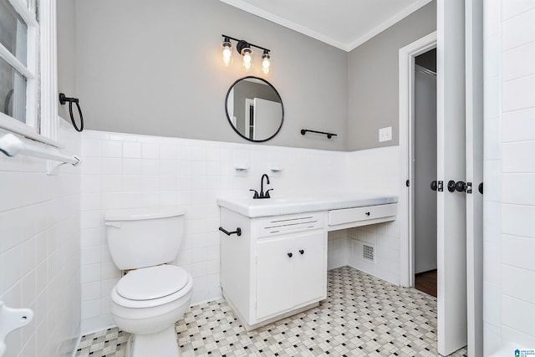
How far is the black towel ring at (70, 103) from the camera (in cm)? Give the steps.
Edge pixels: (60, 92), (82, 131)
Physical span ≈ 23.8 cm
Span in pixels = √((82 - 60)² + (131 - 92)²) = 45 px
Focal length ≈ 230 px
Distance from the camera = focal length × physical span / span in pixels = 230 × 23.8 / 45 = 121.6 cm
